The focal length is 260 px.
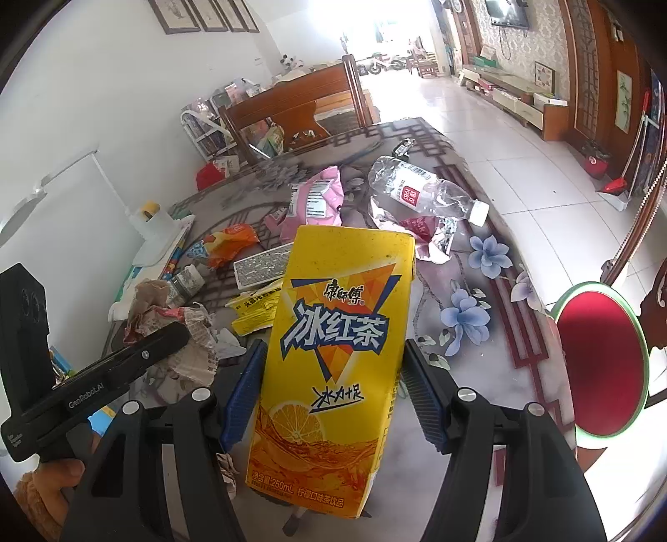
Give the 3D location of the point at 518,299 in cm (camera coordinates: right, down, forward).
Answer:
(19.7, 1.9, 22.2)

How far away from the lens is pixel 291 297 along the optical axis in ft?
0.35

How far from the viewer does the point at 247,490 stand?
195 millimetres

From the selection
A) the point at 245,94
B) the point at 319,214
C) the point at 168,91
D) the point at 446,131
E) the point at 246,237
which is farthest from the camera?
the point at 446,131

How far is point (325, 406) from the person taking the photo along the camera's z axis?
0.302 feet

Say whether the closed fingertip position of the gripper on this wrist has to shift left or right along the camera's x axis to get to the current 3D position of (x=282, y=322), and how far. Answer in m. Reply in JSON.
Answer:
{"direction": "left", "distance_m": 0.023}

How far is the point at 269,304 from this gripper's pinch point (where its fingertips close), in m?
0.18

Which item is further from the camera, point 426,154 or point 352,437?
point 426,154

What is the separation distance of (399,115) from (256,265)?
284.0 cm

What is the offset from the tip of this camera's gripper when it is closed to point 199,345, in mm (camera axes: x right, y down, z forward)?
(-98, 10, 34)

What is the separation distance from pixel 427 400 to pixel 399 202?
30.5 centimetres

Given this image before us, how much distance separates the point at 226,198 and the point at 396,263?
62.7 centimetres

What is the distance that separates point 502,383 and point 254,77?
248.1cm

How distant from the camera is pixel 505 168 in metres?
1.38

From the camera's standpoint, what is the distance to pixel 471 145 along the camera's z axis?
5.386ft

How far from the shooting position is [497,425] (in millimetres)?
62

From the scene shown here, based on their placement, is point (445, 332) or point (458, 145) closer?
point (445, 332)

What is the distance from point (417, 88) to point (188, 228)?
3.98 m

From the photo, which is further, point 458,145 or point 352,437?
point 458,145

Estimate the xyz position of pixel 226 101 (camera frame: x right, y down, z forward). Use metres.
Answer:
(-0.596, -0.997, 1.078)

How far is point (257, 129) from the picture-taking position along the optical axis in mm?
1151

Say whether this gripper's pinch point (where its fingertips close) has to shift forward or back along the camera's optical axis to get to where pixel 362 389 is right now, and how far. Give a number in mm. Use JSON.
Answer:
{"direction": "back", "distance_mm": 38}

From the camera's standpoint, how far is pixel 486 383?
7.54 inches

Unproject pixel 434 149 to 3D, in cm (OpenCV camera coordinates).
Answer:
(19.6, -25.8, 42.9)

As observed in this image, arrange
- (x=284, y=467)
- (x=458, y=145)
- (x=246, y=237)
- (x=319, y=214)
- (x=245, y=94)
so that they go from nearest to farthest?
(x=284, y=467) < (x=319, y=214) < (x=246, y=237) < (x=245, y=94) < (x=458, y=145)

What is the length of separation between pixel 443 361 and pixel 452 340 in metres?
0.02

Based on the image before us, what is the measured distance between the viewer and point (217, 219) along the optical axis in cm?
55.0
